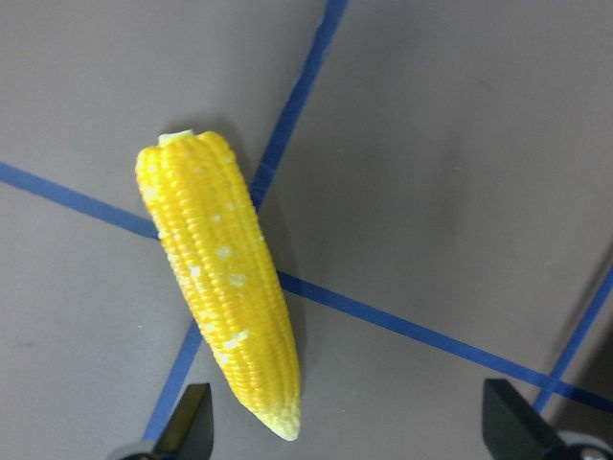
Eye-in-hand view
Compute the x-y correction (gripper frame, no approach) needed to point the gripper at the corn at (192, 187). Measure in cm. You'd go 6.5 cm left and 7.3 cm up.
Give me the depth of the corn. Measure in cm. Roughly 19.9 cm from the viewpoint.
